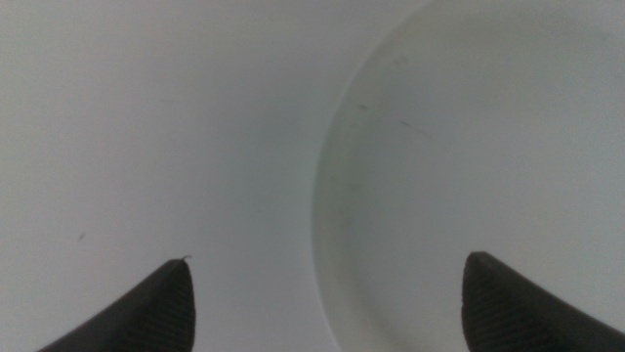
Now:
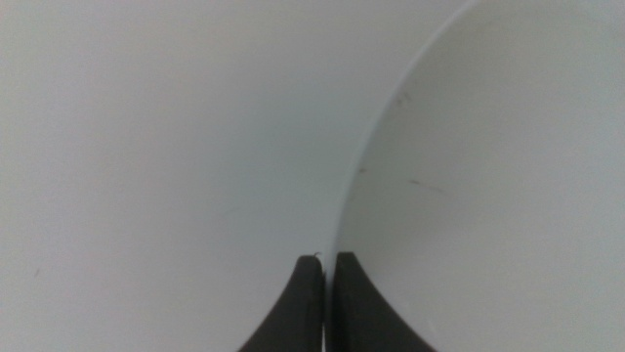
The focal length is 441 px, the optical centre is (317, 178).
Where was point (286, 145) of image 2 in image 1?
[410, 97]
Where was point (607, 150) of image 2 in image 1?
out of view
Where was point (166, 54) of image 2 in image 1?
out of view
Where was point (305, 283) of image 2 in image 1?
on the gripper
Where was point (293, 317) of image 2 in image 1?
on the gripper
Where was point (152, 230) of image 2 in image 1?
[236, 191]
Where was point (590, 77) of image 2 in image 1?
out of view
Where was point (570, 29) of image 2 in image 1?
out of view
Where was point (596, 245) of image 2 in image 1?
out of view
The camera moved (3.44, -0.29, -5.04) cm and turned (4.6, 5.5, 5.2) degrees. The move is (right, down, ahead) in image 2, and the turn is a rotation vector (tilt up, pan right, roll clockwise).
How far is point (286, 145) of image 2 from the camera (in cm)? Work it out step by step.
In image 1: (410, 97)
Lens distortion: small
Without the rotation = (410, 97) rotated by (-4.6, -5.5, -5.2) degrees = (360, 128)
Disparity in x = 360 - 286 = 74 px
Pixels from centre = 360 - 317 = 43 px
Depth = (focal length × move right - pixels from centre × move ahead) / disparity = (441 × 3.44 - 43 × (-5.04)) / 74 = (1517.04 - (-216.72)) / 74 = 1733.76 / 74 = 23.4 cm
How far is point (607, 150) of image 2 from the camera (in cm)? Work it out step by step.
In image 1: out of view, so can't triangulate
Depth by eye ≈ 16.4 cm
